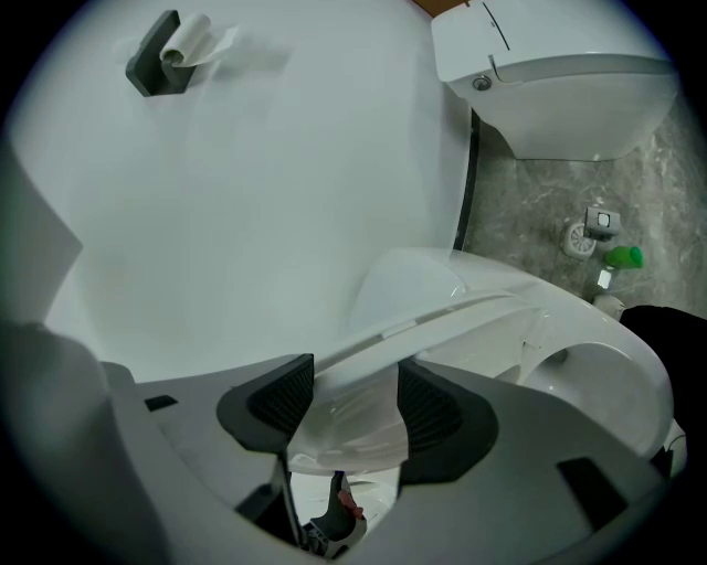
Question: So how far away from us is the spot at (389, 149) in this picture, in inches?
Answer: 14.8

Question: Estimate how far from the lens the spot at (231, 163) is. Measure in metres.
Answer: 0.232

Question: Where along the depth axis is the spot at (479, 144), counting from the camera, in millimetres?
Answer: 539

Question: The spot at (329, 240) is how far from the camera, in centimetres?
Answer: 38.5

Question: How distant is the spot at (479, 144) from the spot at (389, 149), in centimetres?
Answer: 58.0

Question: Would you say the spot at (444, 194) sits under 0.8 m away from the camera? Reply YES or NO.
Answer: YES.

